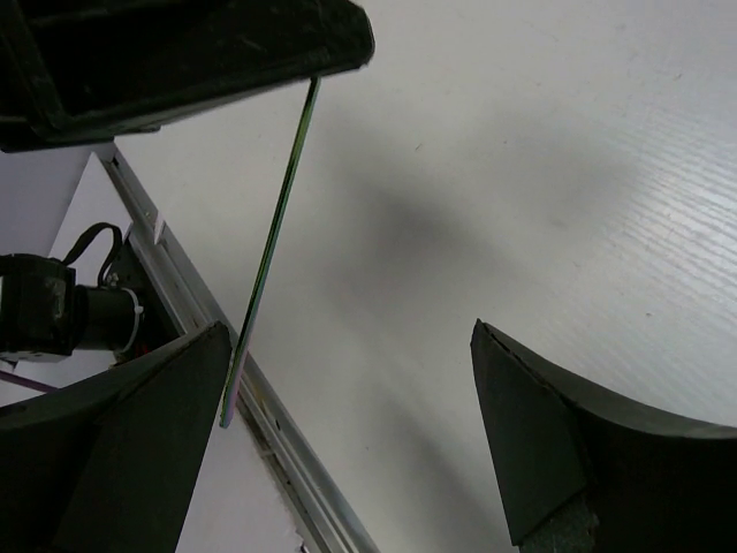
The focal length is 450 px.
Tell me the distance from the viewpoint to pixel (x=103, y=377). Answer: 96 millimeters
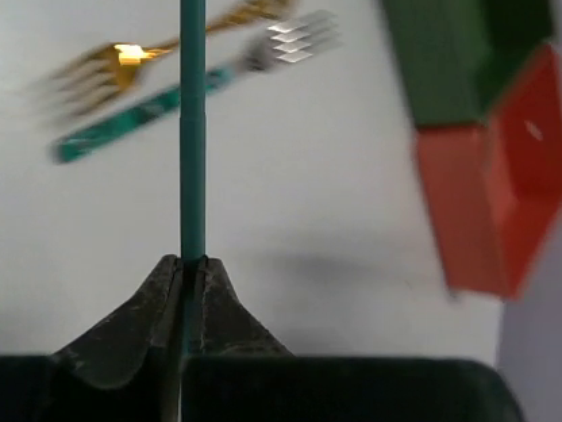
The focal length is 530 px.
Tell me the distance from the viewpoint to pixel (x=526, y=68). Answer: 540 millimeters
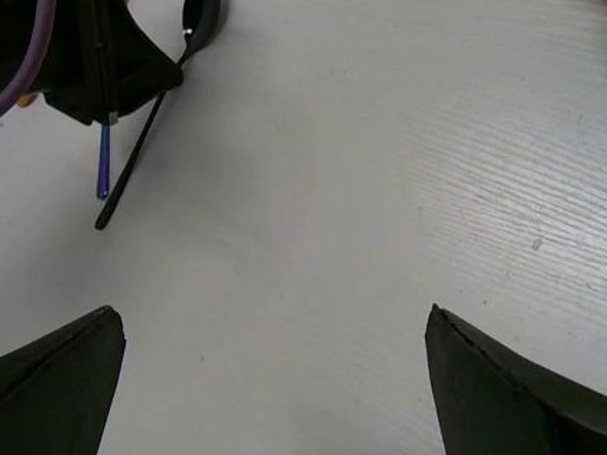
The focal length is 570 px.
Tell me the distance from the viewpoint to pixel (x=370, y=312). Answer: 324 millimeters
